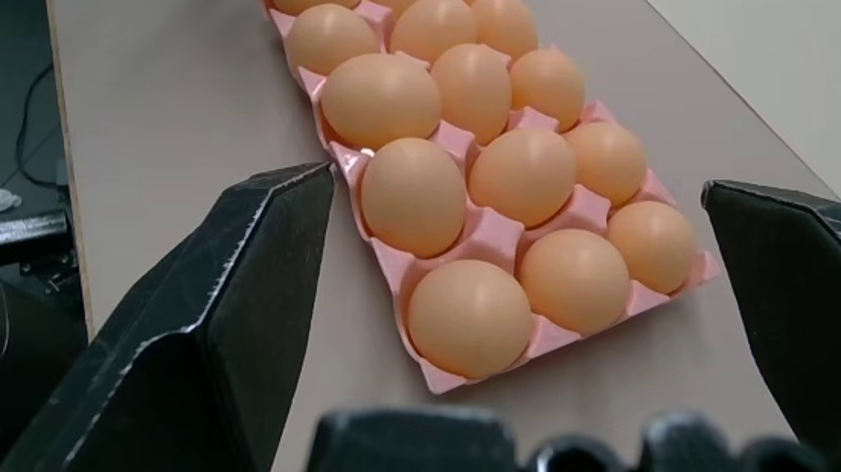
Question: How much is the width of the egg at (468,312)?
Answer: 4.1 centimeters.

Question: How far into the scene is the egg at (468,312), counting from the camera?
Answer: 19.5 centimeters.

